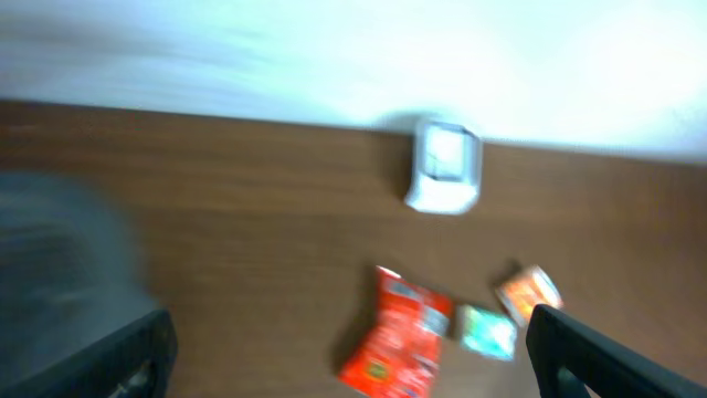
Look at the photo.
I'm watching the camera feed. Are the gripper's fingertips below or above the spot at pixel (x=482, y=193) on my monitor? Below.
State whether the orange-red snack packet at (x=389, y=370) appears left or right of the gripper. Right.
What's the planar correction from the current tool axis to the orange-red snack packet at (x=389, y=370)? 4.3 cm to the right, 31.8 cm down.
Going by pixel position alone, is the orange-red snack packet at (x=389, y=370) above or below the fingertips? Below.
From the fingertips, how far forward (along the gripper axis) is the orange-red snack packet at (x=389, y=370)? Around 23.8 cm.
